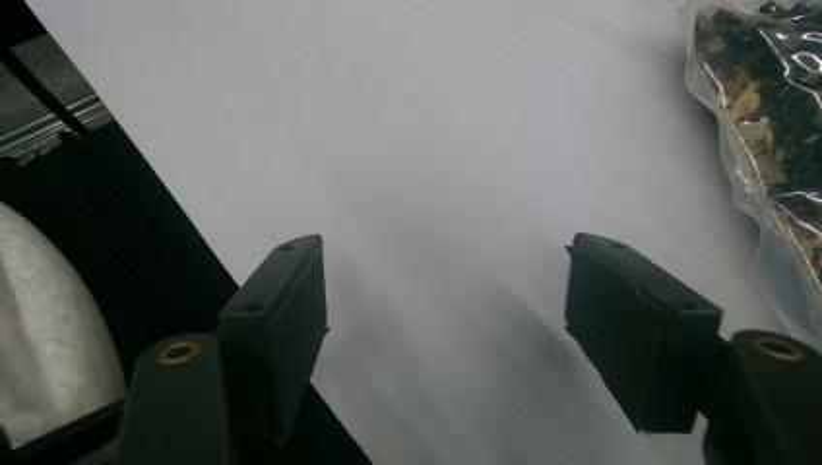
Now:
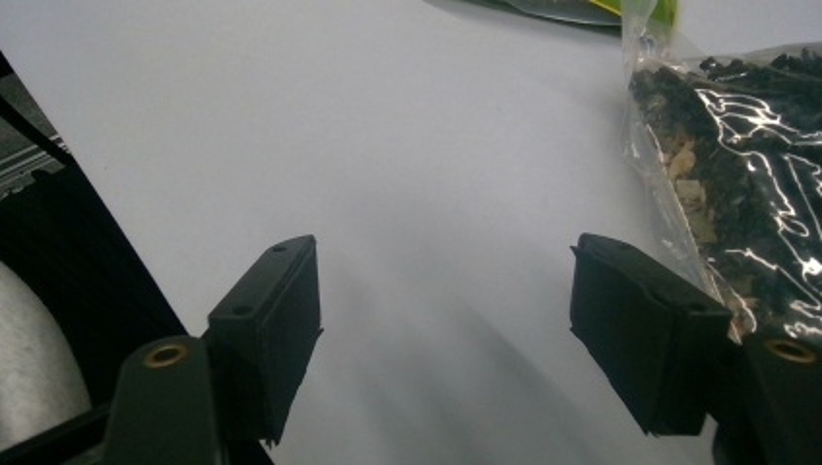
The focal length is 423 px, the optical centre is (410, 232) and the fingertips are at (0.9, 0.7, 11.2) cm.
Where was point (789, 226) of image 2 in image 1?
out of view
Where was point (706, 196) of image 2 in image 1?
[773, 138]
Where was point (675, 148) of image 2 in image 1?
[737, 90]
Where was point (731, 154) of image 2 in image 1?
[803, 92]
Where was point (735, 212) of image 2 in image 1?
[808, 150]
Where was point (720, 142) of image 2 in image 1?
[789, 80]
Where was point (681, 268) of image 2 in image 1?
[755, 205]
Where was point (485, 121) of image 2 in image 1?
[527, 70]
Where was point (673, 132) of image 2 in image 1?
[734, 75]
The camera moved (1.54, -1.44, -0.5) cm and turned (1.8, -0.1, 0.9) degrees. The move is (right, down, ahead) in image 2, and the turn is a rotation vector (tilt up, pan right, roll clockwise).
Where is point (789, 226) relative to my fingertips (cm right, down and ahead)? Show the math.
Same point in image 1: out of view, so can't triangulate
Depth ≈ 11.1 cm
Right of the camera ≈ 10.1 cm
Down from the camera ≈ -0.2 cm
Offset = (right, down, depth) - fingertips = (10.1, -0.2, 11.1) - (0.9, 0.7, 11.2) = (9.2, -0.9, -0.1) cm
Between the fingers? no
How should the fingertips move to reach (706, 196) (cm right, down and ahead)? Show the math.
Same point in image 1: (773, 138)
Lens distortion: small
With the camera's turn undone = (773, 138) rotated by (-1.8, 0.1, -0.9) degrees = (770, 146)
Parallax in x = 770 - 706 = 64 px
Pixels from centre = 770 - 410 = 360 px
Depth = (focal length × move right - pixels from centre × move ahead) / parallax = (423 × 1.54 - 360 × (-0.5)) / 64 = (651.42 - (-180)) / 64 = 831.42 / 64 = 13.0 cm
Right of the camera = (x - centre x) × depth / focal length = (706 - 410) × 13.0 / 423 = 9.1 cm
Down from the camera = (y - centre y) × depth / focal length = (196 - 232) × 13.0 / 423 = -1.1 cm
Offset = (right, down, depth) - fingertips = (9.1, -1.1, 13.0) - (0.9, 0.7, 11.2) = (8.2, -1.8, 1.8) cm
Between the fingers? no
